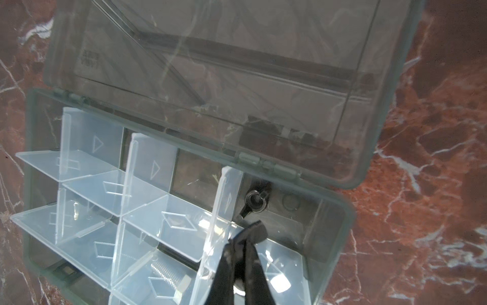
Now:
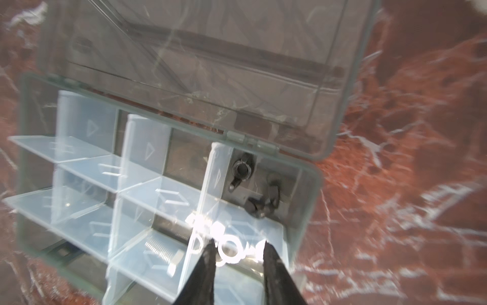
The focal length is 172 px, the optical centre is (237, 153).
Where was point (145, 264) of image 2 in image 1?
[149, 290]
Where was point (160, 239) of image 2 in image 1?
[166, 262]
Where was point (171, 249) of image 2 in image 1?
[178, 273]
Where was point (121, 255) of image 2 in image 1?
[124, 280]
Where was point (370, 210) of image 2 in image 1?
[407, 243]
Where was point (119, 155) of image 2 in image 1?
[124, 172]
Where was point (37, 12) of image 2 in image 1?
[49, 26]
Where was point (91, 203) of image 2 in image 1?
[96, 220]
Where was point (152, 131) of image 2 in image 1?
[158, 149]
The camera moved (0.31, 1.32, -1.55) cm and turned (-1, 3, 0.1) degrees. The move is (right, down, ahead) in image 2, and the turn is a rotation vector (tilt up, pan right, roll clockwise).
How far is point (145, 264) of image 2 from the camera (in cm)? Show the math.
In image 1: (149, 290)
Lens distortion: small, but non-square pixels can throw off triangulation
Depth ≈ 16.2 cm
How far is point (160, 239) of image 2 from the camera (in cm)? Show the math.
In image 1: (166, 262)
Lens distortion: small, but non-square pixels can throw off triangulation
Depth ≈ 19.6 cm
